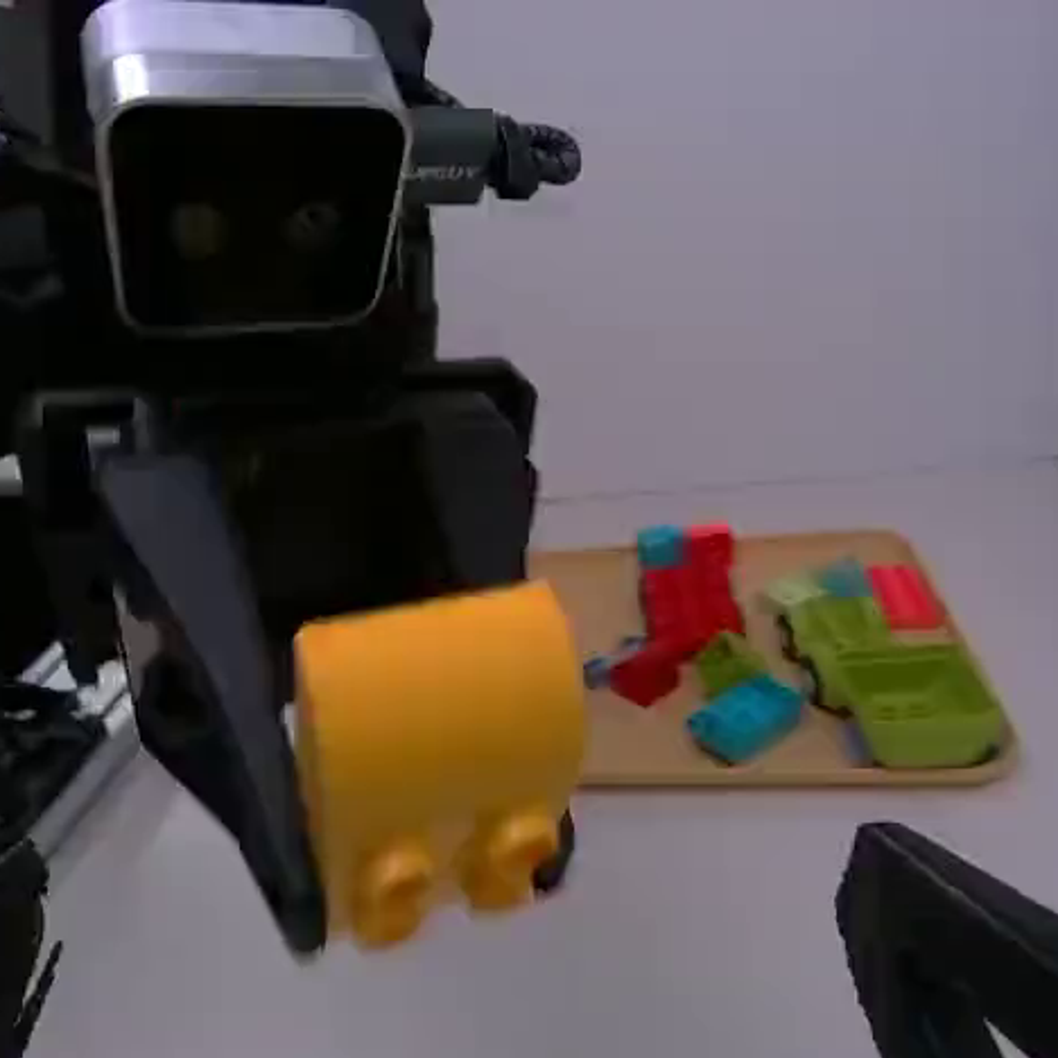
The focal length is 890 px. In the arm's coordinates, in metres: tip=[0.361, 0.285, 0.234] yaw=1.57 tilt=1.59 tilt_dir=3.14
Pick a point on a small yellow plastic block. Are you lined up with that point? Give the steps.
Small yellow plastic block: at (441, 706)
Going straight down, the gripper lands at: (451, 895)
Offset right in the image ≈ 0.002 m
Offset up in the image ≈ 0.010 m
Image right, in the arm's axes = (cos(yaw), sin(yaw)) = (cos(1.57), sin(1.57)) = (0.001, 1.000)
Image up, in the arm's axes = (-sin(yaw), cos(yaw)) = (-1.000, 0.001)
Move = offset right · image right + offset up · image up = 0.002 · (0.001, 1.000) + 0.010 · (-1.000, 0.001) = (-0.010, 0.002) m
Target = tip + move = (0.361, 0.285) + (-0.010, 0.002) = (0.351, 0.287) m
Length of the move = √((-0.010)² + 0.002²) = 0.010 m
Lined up (within 0.02 m)? 0.010 < 0.02, so yes
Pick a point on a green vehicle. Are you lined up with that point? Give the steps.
Green vehicle: at (923, 706)
Going straight down, the gripper lands at: (451, 895)
Offset right in the image ≈ 0.216 m
Offset up in the image ≈ 0.316 m
Image right, in the arm's axes = (cos(yaw), sin(yaw)) = (cos(1.57), sin(1.57)) = (0.001, 1.000)
Image up, in the arm's axes = (-sin(yaw), cos(yaw)) = (-1.000, 0.001)
Move = offset right · image right + offset up · image up = 0.216 · (0.001, 1.000) + 0.316 · (-1.000, 0.001) = (-0.316, 0.216) m
Target = tip + move = (0.361, 0.285) + (-0.316, 0.216) = (0.045, 0.501) m
Length of the move = √((-0.316)² + 0.216²) = 0.383 m
Lined up (within 0.02 m)? 0.383 ≥ 0.02, so no
